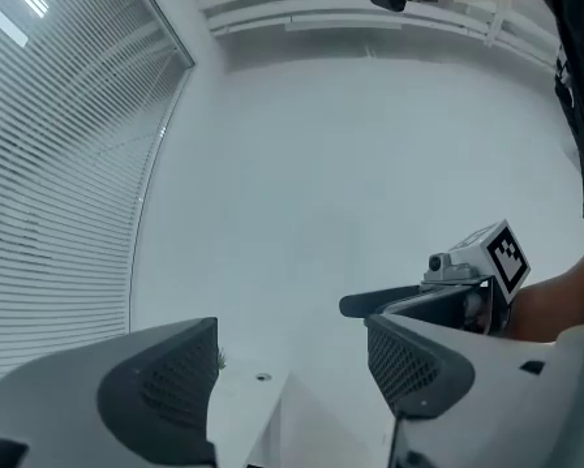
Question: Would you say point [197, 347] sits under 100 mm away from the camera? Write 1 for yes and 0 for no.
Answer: 1

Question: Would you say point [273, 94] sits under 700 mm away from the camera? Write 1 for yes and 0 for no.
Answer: 0

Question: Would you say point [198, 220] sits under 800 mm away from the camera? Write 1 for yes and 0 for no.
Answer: 0

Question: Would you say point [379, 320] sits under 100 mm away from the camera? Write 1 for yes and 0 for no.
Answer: 1

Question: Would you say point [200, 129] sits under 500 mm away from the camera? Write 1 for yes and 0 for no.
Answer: 0

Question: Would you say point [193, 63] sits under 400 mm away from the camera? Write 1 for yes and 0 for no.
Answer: 0

